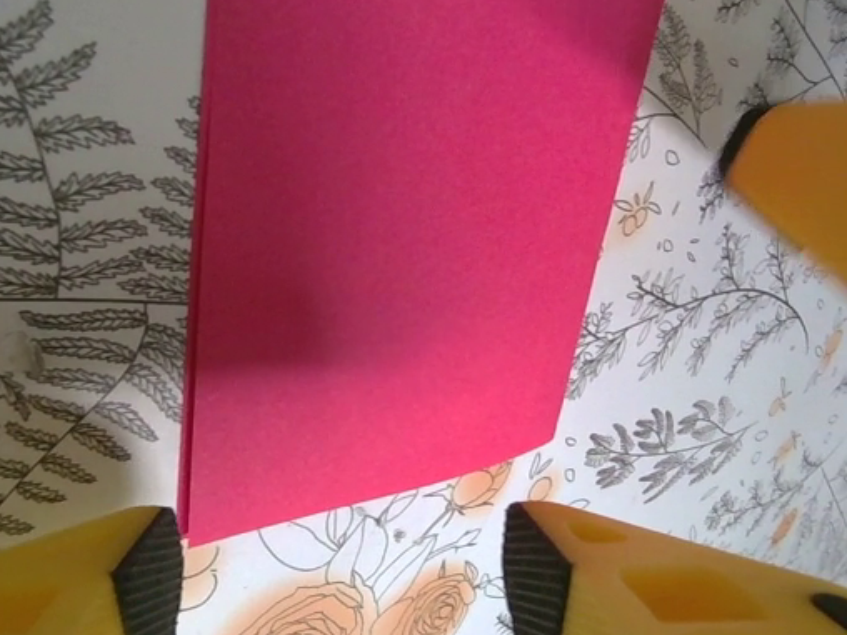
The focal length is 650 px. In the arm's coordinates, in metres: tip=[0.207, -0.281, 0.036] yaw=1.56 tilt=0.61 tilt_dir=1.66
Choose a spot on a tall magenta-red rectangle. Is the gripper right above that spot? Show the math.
Tall magenta-red rectangle: at (426, 59)
Going straight down, the gripper lands at: (262, 453)
Offset right in the picture ≈ 0.032 m
Offset up in the picture ≈ 0.062 m
Picture right, in the arm's axes = (cos(yaw), sin(yaw)) = (cos(1.56), sin(1.56)) = (0.011, 1.000)
Picture up, in the arm's axes = (-sin(yaw), cos(yaw)) = (-1.000, 0.011)
Move = offset right × picture right + offset up × picture up = 0.032 × (0.011, 1.000) + 0.062 × (-1.000, 0.011) = (-0.062, 0.033) m
Goal = tip + move = (0.207, -0.281) + (-0.062, 0.033) = (0.145, -0.248) m
Distance to move = √((-0.062)² + 0.033²) = 0.070 m
Lined up (within 0.02 m)? 0.070 ≥ 0.02, so no
